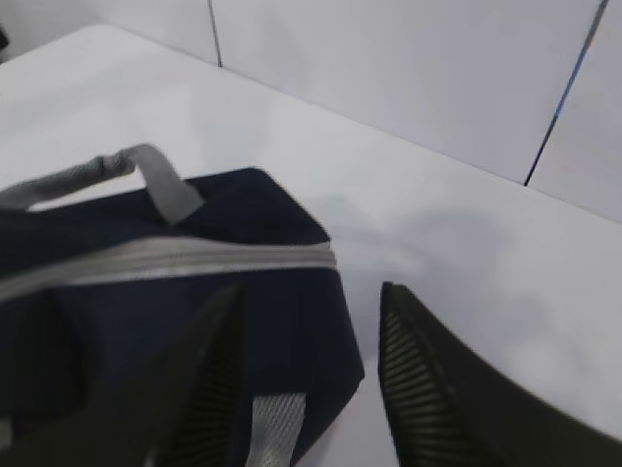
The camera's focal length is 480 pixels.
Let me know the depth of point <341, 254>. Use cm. That's 42.5 cm.
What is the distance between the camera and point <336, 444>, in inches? Somewhere near 12.7 in.
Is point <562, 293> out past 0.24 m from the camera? Yes.
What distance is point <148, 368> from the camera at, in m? It's roughly 0.082 m from the lens.
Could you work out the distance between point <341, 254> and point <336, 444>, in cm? Approximately 15.8 cm.
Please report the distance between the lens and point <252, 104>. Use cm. Its depth is about 58.8 cm.
